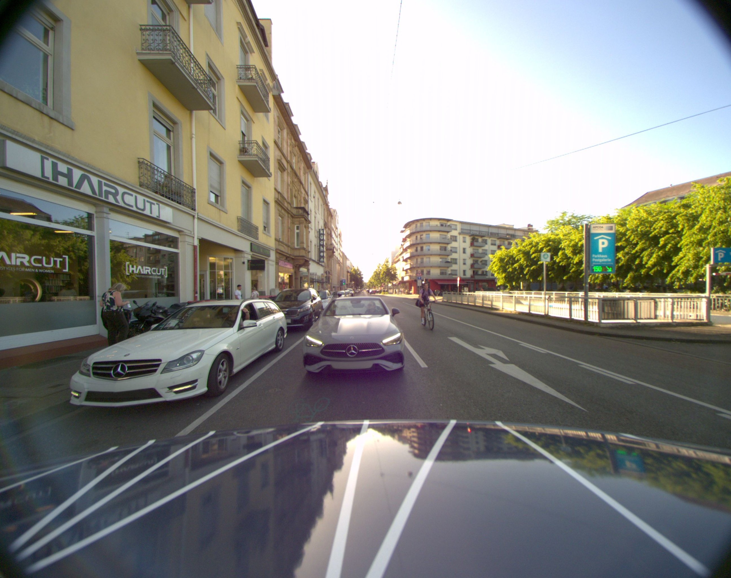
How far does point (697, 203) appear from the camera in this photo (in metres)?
14.1

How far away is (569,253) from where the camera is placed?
24.2 meters

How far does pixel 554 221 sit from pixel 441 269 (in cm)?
2369

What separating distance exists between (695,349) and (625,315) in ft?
8.65

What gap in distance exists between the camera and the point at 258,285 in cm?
2164

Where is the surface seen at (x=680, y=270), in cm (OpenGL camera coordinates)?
(1830, 125, -1500)

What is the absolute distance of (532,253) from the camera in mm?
28683

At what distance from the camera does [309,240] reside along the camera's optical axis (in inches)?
1207

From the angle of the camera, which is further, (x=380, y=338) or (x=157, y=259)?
(x=157, y=259)

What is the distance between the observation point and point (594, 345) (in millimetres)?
7763

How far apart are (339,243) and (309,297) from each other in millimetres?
58677

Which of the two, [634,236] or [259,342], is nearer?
[259,342]

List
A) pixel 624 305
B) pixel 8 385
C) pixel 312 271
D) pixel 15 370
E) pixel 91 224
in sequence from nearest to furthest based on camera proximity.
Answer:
pixel 8 385, pixel 15 370, pixel 91 224, pixel 624 305, pixel 312 271

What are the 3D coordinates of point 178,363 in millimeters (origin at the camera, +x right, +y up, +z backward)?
(-2560, -968, -3491)

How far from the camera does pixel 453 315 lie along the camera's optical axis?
15798mm

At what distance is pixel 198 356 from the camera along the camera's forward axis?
3710mm

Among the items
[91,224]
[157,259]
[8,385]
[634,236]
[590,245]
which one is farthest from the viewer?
[634,236]

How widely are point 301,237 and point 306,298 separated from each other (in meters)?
12.7

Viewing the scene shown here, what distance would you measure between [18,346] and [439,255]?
62.0m

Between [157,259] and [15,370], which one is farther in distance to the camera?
[157,259]

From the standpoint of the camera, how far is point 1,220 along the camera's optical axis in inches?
193

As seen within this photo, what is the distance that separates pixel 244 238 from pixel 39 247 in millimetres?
7108

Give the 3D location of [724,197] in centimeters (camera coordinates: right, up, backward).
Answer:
(1824, 481, -1308)
